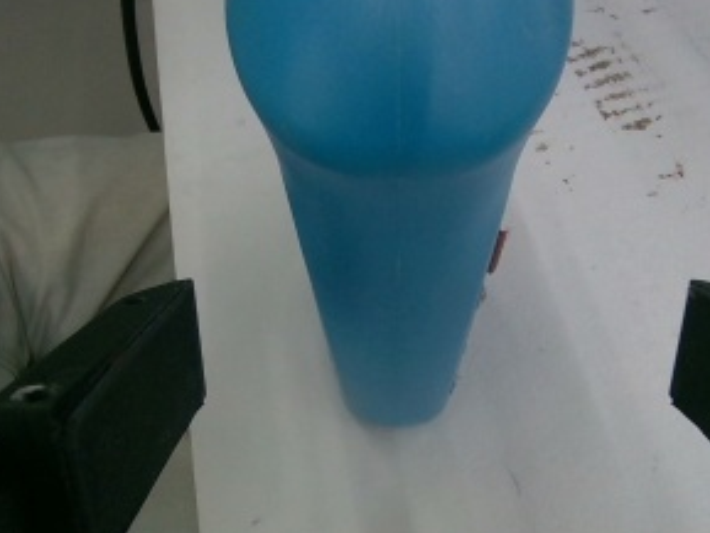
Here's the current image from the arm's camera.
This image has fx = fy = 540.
the bottle seen at [396, 210] depth - 81 mm
the point at [669, 443] z-depth - 193 mm
the point at [608, 143] vs the point at [620, 423] closest - The point at [620, 423]
depth of the point at [369, 507] - 190 mm
the point at [598, 158] camera distance - 260 mm
